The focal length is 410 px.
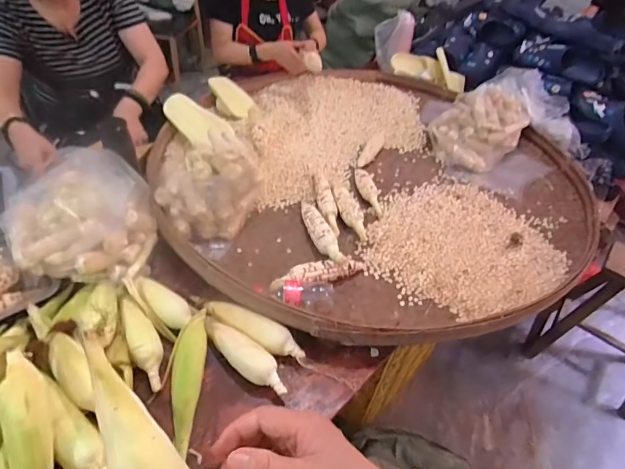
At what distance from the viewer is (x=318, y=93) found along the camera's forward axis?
1596 mm

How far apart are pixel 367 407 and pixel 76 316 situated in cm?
82.3

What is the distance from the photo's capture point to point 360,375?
792 millimetres

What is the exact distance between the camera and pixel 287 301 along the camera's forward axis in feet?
2.72

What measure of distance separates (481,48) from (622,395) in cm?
154.9

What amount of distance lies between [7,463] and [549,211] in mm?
1365

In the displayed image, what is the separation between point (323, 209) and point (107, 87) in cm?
85.6

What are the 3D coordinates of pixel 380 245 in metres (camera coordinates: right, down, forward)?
(0.171, 0.029, 1.029)

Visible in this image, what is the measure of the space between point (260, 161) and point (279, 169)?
75mm

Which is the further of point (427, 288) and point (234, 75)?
point (234, 75)

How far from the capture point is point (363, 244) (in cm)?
102.5

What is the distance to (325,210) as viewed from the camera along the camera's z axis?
1062 millimetres

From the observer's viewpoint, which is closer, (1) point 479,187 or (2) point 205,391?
(2) point 205,391

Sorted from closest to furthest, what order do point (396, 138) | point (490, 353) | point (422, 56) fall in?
point (396, 138)
point (490, 353)
point (422, 56)

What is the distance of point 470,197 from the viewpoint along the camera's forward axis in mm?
1221

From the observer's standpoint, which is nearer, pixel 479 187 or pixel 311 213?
pixel 311 213

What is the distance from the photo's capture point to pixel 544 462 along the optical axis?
128.4 cm

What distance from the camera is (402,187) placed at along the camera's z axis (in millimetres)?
1224

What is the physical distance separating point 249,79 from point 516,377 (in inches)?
61.99

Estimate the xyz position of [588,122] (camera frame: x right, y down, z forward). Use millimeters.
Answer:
(1012, -410, 1488)

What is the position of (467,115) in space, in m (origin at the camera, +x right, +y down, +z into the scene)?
(0.528, -0.403, 1.391)

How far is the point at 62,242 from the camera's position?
0.81m

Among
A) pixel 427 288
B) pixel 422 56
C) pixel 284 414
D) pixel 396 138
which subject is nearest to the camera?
pixel 284 414
